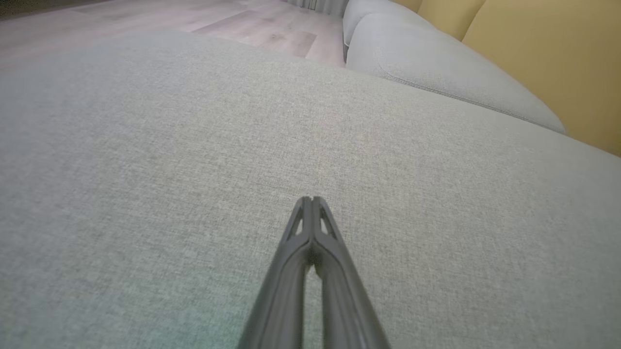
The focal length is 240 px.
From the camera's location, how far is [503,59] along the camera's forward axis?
956mm

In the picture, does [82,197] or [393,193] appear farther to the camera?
[393,193]

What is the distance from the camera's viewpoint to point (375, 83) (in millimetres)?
330

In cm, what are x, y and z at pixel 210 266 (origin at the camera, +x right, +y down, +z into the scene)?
(-5.0, 4.0, 11.7)

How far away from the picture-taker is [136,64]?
0.789 ft

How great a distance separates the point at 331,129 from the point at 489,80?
0.654 metres

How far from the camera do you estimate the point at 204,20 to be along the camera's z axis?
5.390 feet

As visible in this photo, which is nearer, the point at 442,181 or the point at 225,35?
the point at 442,181

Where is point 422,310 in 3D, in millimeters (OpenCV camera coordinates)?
(58, 66, 122)

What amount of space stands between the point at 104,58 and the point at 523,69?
121.5 centimetres

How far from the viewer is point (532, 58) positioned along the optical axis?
81.3cm

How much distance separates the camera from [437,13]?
66.17 inches

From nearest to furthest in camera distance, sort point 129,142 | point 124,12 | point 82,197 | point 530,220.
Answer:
point 82,197
point 129,142
point 530,220
point 124,12

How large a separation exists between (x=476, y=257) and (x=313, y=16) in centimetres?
319.9

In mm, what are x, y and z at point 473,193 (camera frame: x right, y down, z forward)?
(131, 6, 188)

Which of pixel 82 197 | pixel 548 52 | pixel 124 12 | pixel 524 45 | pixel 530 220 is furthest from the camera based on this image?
pixel 124 12

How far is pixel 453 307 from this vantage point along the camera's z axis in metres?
0.126

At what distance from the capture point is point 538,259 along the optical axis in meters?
0.157

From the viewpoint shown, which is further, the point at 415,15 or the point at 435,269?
the point at 415,15

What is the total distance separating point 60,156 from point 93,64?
5.92 inches

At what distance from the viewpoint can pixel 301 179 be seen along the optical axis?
163 mm

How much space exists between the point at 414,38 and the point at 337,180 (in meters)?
0.854

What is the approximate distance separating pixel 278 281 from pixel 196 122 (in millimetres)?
162
